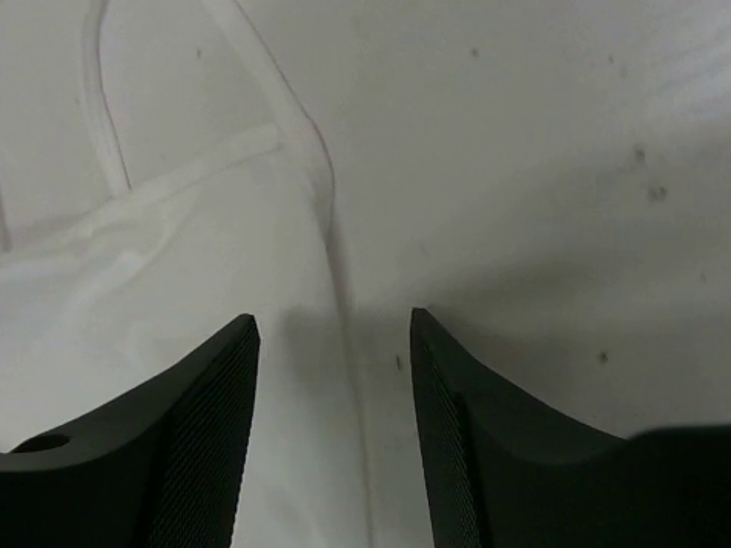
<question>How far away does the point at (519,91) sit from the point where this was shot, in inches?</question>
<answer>around 5.0 inches</answer>
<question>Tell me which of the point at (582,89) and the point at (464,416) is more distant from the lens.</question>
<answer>the point at (582,89)</answer>
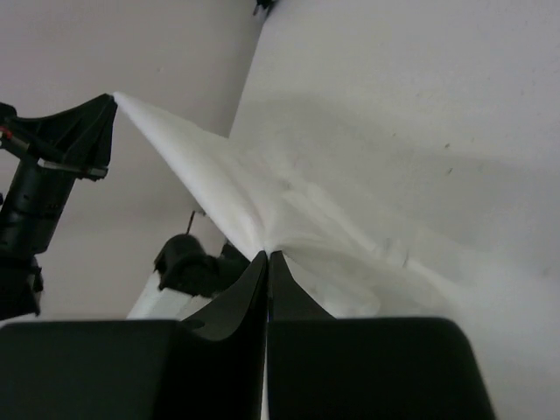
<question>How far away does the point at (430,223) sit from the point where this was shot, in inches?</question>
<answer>around 13.1 inches</answer>
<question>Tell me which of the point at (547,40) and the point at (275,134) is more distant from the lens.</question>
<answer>the point at (275,134)</answer>
